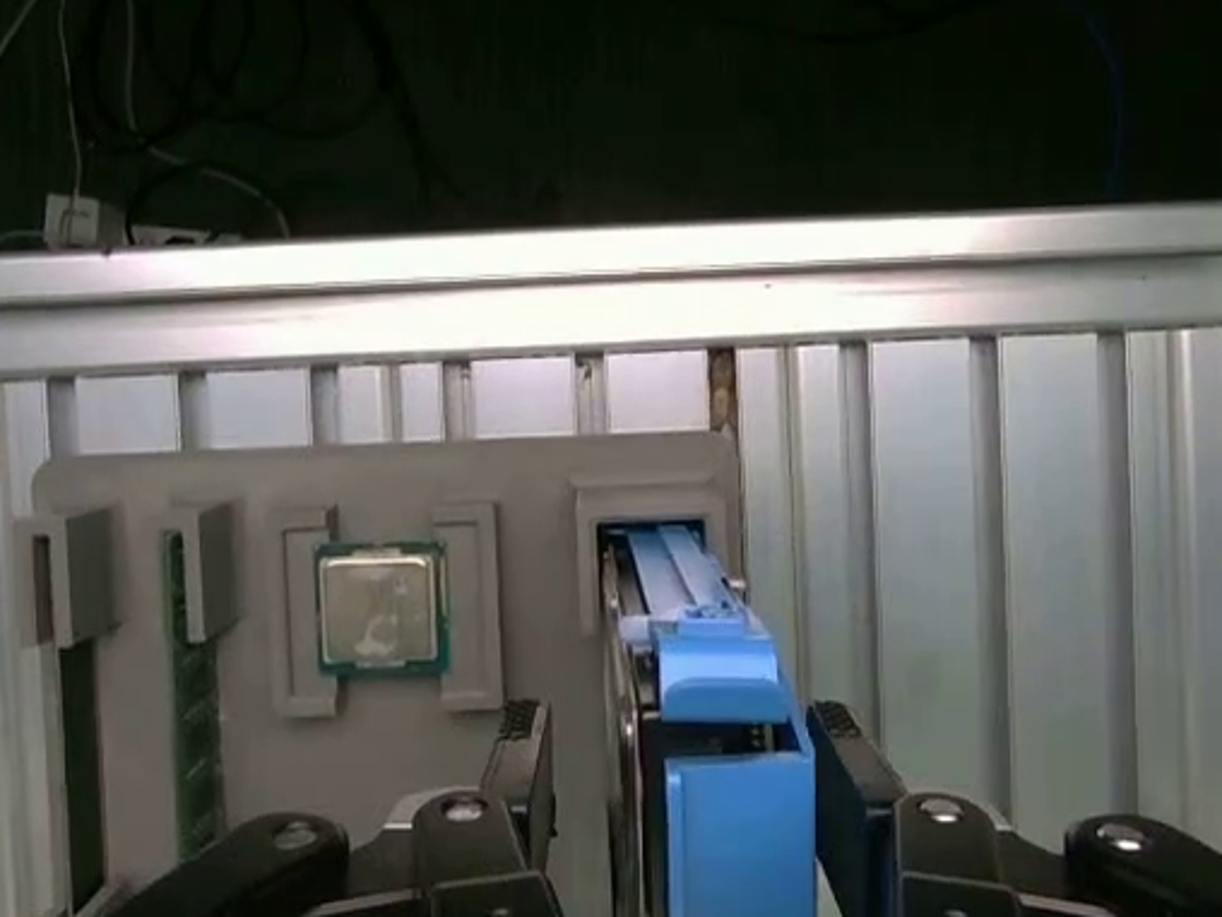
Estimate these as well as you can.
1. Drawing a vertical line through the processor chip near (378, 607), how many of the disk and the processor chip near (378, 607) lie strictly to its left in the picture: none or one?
None
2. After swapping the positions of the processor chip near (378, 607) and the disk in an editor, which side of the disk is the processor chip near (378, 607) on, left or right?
Right
